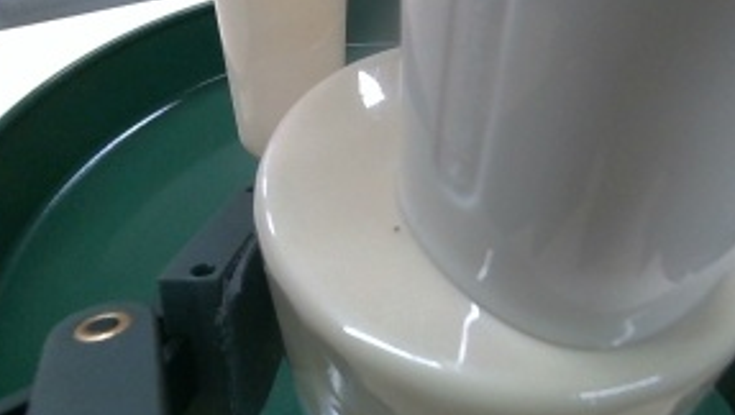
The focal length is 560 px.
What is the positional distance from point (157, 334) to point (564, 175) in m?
0.051

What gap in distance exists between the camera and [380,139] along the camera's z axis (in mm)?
60

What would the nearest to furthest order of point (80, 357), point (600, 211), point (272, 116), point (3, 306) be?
point (600, 211) → point (80, 357) → point (272, 116) → point (3, 306)

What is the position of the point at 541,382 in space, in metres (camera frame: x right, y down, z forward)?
(0.014, 0.014, 0.044)

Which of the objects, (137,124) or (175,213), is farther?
(137,124)

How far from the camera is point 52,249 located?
9.53 inches

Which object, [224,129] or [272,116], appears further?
[224,129]

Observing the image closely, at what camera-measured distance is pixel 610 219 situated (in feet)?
0.124

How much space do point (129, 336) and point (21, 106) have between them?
0.207 m

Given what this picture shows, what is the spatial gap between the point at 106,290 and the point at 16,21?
5.506 ft

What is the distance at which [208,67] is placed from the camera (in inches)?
12.14

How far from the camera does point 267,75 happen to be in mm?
91

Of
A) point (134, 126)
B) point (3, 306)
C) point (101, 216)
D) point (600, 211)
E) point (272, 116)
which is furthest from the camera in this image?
point (134, 126)

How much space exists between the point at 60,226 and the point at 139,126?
0.214ft

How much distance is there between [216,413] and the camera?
0.074 meters

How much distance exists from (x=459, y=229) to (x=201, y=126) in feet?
0.874

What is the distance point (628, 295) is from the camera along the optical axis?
0.043 meters

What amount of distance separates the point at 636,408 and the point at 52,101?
26.0 centimetres

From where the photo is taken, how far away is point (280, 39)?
0.281ft

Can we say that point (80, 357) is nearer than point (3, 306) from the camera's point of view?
Yes

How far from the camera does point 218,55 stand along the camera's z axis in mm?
309

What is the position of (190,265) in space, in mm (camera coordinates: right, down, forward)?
(-22, 7, 73)

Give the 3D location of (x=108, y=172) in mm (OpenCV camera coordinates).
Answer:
(-119, -17, 271)
